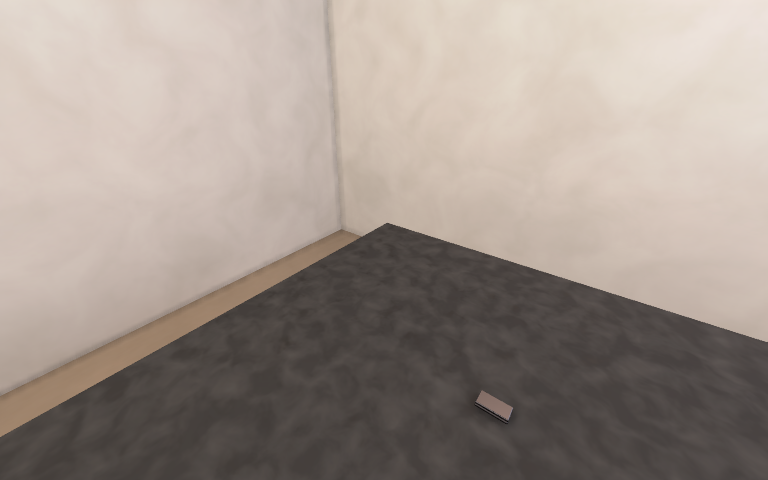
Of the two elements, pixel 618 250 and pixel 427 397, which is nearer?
pixel 427 397

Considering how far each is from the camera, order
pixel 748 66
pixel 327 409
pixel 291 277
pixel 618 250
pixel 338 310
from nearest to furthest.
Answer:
pixel 327 409, pixel 338 310, pixel 291 277, pixel 748 66, pixel 618 250

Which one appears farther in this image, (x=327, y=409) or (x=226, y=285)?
(x=226, y=285)

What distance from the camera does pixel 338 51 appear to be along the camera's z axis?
2.068 meters

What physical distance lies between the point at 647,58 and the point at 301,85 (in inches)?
71.58

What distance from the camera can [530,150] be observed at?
5.197ft

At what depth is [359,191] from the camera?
243.8 centimetres

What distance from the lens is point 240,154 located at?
1806 mm

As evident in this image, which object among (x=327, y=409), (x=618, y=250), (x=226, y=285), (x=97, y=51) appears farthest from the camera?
(x=226, y=285)

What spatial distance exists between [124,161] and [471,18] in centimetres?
181.0

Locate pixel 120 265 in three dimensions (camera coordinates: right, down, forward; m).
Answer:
(-1.299, 0.126, 1.484)

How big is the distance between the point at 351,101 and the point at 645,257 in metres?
1.974

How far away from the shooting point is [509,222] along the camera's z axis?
1793 mm

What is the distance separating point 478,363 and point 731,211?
4.779 ft

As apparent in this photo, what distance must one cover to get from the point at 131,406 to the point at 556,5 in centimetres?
191.8

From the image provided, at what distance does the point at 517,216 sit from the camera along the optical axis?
1.752 m

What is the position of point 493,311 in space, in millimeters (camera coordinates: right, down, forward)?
(246, 160, 675)

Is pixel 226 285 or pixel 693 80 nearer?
pixel 693 80

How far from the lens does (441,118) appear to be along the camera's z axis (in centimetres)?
180.8

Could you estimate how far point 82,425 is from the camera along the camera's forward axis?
0.445 metres

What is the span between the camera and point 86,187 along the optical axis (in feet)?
4.284

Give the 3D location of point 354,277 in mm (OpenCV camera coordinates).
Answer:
(-77, 98, 787)

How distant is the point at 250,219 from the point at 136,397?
1.621 metres
